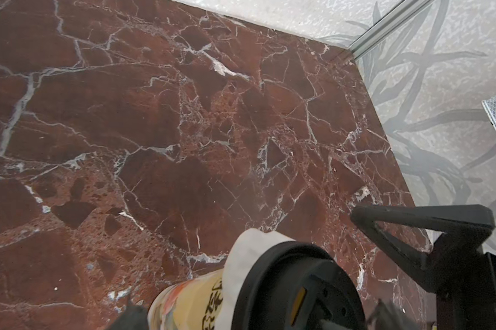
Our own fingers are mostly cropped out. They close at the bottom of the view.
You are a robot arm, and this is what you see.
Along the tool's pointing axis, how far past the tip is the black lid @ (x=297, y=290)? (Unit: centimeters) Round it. 3
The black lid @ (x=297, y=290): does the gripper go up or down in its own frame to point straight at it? down
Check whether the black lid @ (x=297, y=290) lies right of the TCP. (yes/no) Yes.
